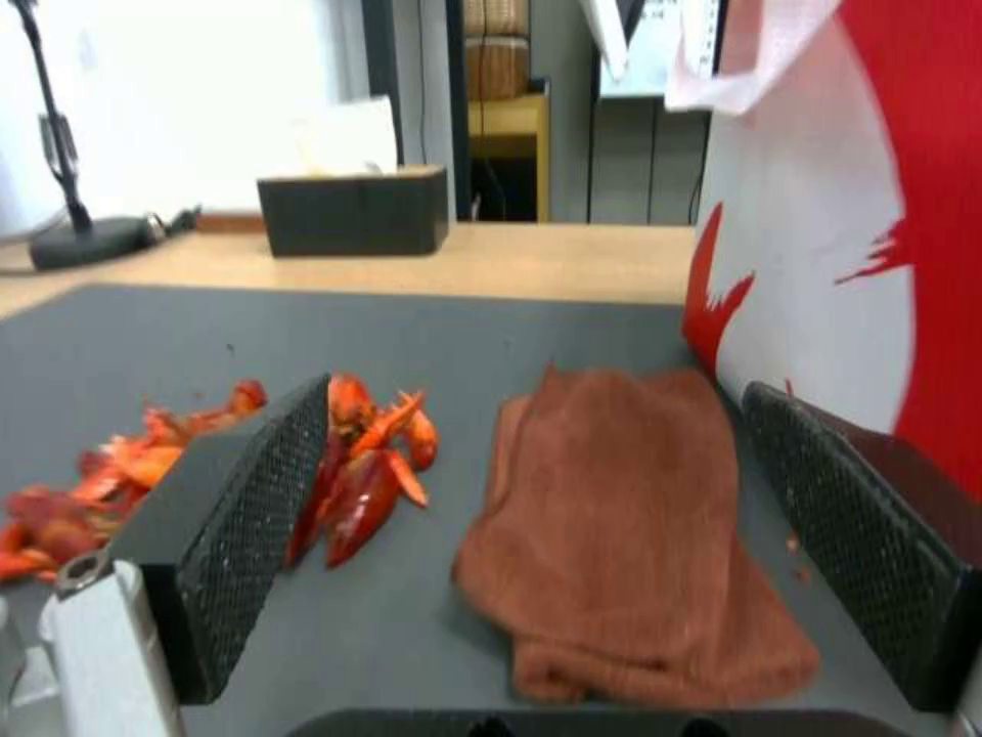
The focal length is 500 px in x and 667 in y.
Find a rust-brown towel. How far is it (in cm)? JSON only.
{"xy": [601, 551], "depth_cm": 22.4}
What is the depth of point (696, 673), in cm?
18.7
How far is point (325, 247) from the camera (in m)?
0.662
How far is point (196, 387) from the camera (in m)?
0.392
